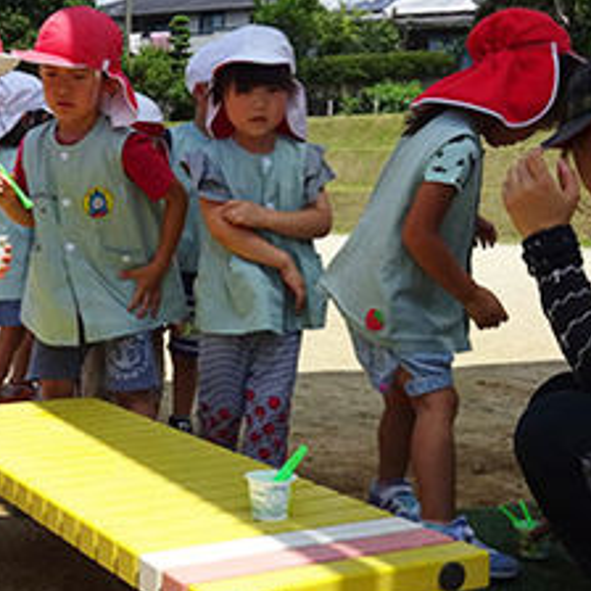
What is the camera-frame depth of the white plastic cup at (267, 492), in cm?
212.3
